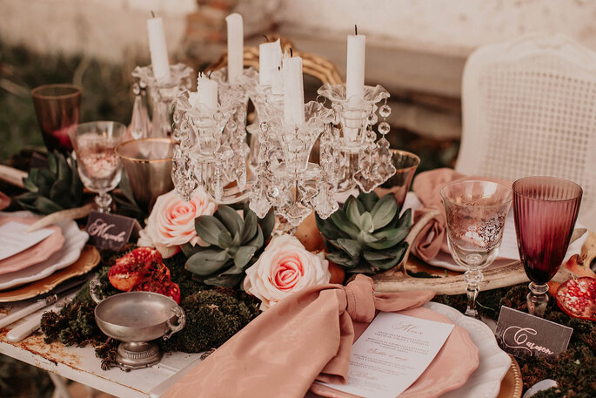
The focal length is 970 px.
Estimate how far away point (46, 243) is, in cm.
139.5
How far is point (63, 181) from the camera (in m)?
1.497
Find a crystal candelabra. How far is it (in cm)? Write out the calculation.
Pixel: (280, 149)
Edge pixels: (176, 147), (390, 152)
Size in pixels = sqrt((390 - 176)^2 + (152 - 147)^2) = 214 px
Real size: about 26.8 cm
Distance from the camera = focal length * real size / size in pixels = 970 * 26.8 / 214 = 121.5 cm
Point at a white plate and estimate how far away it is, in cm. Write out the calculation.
Pixel: (503, 251)
Edge pixels: (404, 207), (579, 251)
Size in pixels = sqrt((579 - 404)^2 + (251 - 207)^2) = 180 px
Real size: about 25.7 cm
Distance from the camera = focal length * real size / size in pixels = 970 * 25.7 / 180 = 138.5 cm
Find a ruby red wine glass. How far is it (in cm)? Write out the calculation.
Pixel: (544, 231)
Edge pixels: (535, 314), (549, 177)
Size in pixels = sqrt((549 - 535)^2 + (314 - 177)^2) = 138 px
Real size: about 16.5 cm
Distance from the camera = focal length * real size / size in pixels = 970 * 16.5 / 138 = 116.0 cm
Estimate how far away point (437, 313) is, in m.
1.193
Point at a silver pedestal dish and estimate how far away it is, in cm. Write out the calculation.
Pixel: (137, 324)
Edge pixels: (91, 297), (169, 337)
Size in pixels = sqrt((169 - 91)^2 + (337 - 297)^2) = 88 px
Real size: about 10.6 cm
Distance from the camera = focal length * real size / size in pixels = 970 * 10.6 / 88 = 116.8 cm
